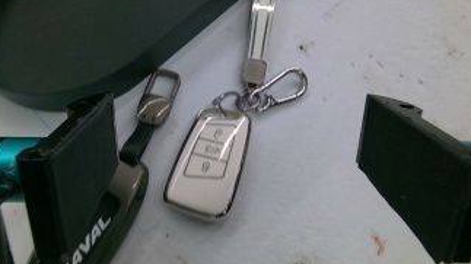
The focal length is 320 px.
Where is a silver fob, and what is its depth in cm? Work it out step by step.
Location: (206, 172)
Opposite edges: (192, 215), (227, 110)
Size in pixels = √((227 − 192)² + (215 − 110)²) = 111 px
Real size ≈ 6.6 cm
Distance = focal length × real size / size in pixels = 320 × 6.6 / 111 = 19.0 cm
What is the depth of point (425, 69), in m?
0.235
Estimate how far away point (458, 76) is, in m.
0.233
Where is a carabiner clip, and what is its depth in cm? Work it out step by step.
Location: (260, 101)
Opposite edges: (270, 80), (281, 102)
Size in pixels = √((281 − 270)² + (102 − 80)²) = 25 px
Real size ≈ 1.8 cm
Distance = focal length × real size / size in pixels = 320 × 1.8 / 25 = 23.0 cm
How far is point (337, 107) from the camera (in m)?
0.220
